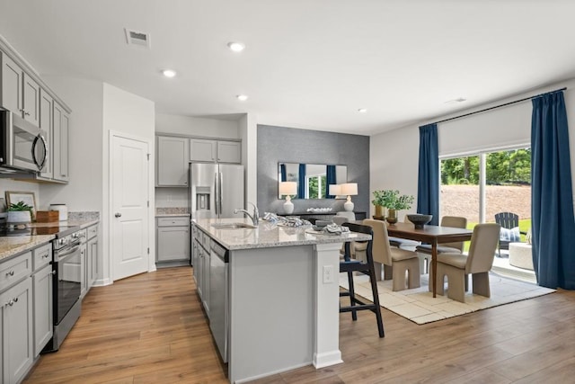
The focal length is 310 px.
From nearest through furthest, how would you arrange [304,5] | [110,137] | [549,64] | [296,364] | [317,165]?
[296,364]
[304,5]
[549,64]
[110,137]
[317,165]

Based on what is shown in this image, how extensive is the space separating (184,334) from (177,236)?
278 cm

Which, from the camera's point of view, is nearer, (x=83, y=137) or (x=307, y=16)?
(x=307, y=16)

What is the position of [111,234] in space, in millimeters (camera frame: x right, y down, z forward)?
(-2385, 573, 4164)

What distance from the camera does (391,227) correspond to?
14.3ft

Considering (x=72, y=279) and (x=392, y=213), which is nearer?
(x=72, y=279)

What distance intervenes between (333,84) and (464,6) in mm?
1893

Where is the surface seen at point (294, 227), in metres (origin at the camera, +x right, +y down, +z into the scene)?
(0.06, 0.34, 2.88)

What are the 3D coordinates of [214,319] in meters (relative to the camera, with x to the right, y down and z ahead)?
(-0.57, 0.99, 2.38)

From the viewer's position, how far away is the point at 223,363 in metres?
2.16

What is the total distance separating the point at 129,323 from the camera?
287 centimetres

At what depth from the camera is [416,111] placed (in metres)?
5.45

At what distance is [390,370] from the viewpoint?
207 cm

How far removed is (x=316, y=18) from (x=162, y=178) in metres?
3.84

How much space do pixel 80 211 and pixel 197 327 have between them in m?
2.41

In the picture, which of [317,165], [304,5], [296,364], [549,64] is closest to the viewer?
[296,364]

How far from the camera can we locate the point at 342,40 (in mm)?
2980

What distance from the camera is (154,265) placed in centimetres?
492

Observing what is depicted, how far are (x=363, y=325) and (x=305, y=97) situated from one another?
3329mm

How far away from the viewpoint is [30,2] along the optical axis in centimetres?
240

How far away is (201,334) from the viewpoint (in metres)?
2.62

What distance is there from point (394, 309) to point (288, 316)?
162 cm

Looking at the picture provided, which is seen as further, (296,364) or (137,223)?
(137,223)
